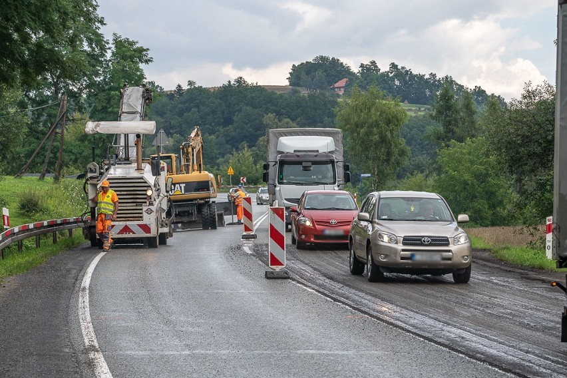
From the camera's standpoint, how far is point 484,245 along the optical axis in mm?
26766

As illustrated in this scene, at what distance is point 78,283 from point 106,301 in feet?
8.93

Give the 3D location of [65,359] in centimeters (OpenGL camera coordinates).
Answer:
(-214, -167, -859)

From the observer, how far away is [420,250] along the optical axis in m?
15.3

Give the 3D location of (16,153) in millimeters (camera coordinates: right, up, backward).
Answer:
(-21622, 2888, -71125)

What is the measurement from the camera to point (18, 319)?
37.6 ft

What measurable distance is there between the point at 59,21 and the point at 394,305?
11.1 meters

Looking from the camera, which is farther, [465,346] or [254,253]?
[254,253]

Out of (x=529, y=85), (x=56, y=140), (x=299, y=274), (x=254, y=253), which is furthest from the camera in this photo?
(x=56, y=140)

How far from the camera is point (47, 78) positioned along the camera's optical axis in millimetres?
23312

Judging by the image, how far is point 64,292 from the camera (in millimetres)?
14484

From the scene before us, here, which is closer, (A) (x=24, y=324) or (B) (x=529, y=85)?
(A) (x=24, y=324)

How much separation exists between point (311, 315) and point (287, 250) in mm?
12510

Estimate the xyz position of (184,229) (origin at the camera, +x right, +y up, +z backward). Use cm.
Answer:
(-430, -178, -3819)

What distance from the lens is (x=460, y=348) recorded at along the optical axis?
9.07 m

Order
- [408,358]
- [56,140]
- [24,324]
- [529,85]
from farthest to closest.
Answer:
[56,140], [529,85], [24,324], [408,358]

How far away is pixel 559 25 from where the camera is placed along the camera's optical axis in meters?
7.63

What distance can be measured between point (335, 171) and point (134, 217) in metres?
9.78

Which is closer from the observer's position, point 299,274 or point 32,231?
point 299,274

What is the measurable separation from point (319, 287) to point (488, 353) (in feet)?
20.7

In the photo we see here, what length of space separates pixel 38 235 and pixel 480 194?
198ft

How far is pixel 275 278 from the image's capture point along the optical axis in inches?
645

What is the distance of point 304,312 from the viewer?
39.2ft
